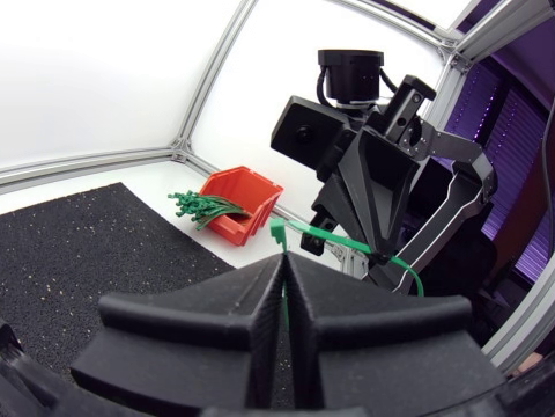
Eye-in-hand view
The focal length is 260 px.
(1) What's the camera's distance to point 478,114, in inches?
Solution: 77.1 in
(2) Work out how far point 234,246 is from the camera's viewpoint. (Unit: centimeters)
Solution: 61.5 cm
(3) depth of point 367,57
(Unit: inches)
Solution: 8.1 in
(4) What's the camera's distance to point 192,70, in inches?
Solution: 29.7 in
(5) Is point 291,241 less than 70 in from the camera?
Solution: Yes
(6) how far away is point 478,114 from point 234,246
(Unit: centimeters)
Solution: 271.9 cm
